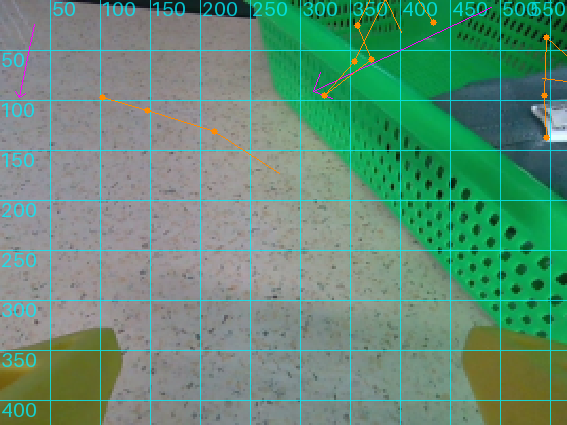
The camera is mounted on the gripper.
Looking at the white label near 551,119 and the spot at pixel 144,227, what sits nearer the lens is the white label near 551,119.
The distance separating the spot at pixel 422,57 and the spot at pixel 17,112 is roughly 37 centimeters.
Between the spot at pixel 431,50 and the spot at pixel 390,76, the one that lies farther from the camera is the spot at pixel 431,50.
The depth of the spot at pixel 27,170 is 24 centimeters.
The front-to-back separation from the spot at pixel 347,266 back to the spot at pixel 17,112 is 8 centimeters.
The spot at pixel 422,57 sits 34 centimeters from the camera.
